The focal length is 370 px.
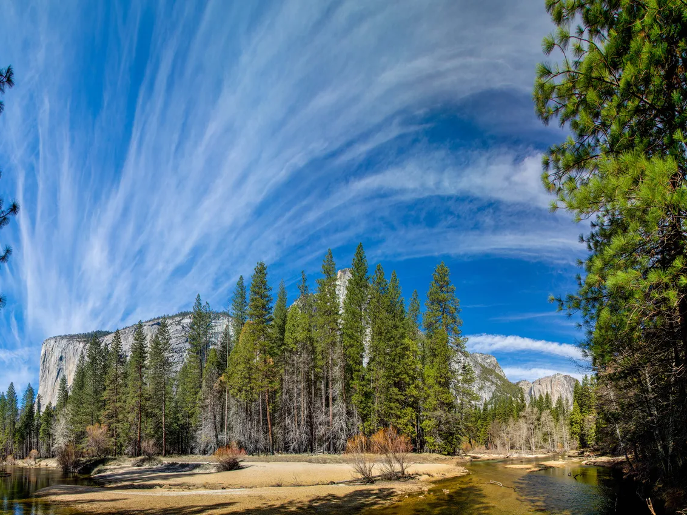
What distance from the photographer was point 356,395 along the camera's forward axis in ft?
106

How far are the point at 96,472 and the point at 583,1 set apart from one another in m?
39.7

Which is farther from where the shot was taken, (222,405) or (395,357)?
(222,405)

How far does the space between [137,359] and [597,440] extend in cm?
5038

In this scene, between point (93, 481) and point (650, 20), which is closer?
point (650, 20)

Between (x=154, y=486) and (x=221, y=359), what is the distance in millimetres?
28980

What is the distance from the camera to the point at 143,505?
502 inches

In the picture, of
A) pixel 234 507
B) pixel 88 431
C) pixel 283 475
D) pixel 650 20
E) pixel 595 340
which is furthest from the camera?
pixel 88 431

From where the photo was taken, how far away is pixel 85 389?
51052 mm

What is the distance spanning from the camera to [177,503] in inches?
502

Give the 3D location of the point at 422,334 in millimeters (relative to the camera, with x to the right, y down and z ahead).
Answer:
(8874, 8777, 42572)

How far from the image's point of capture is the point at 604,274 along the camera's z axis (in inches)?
272

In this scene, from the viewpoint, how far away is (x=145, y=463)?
29922 millimetres

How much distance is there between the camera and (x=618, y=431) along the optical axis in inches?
596

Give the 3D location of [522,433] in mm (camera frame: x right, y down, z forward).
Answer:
(35694, 35299, 75520)

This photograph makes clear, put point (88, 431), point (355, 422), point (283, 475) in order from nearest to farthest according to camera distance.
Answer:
point (283, 475) < point (355, 422) < point (88, 431)

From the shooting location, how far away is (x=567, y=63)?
7.63 m

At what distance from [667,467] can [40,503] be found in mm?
23104

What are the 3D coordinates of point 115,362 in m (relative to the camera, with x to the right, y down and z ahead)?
(-28.49, 13.13, 44.81)

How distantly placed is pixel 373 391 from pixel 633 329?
26.6 meters

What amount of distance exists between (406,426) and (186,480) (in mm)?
18743

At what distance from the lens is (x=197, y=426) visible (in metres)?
42.8

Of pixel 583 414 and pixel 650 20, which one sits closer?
pixel 650 20
